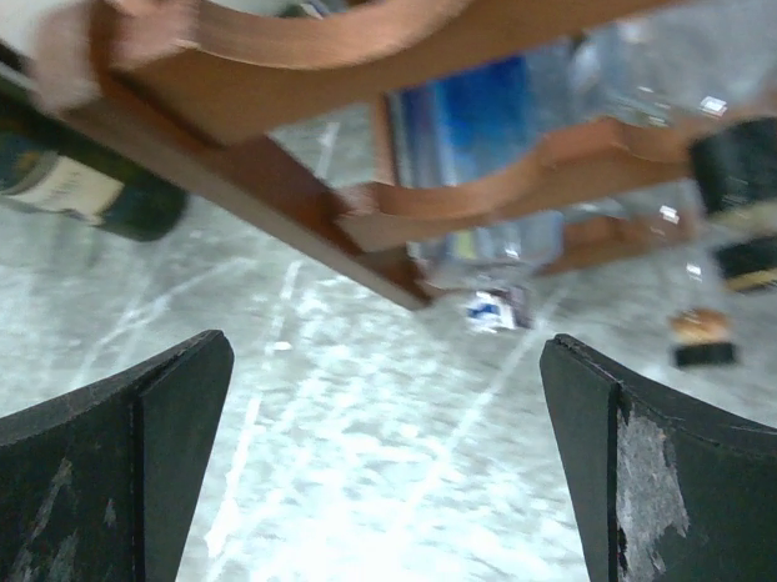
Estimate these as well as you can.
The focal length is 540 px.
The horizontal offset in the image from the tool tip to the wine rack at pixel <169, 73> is 50 mm to the left.
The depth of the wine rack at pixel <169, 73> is 126 mm.
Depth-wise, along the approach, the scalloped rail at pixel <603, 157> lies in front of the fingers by 81 mm.
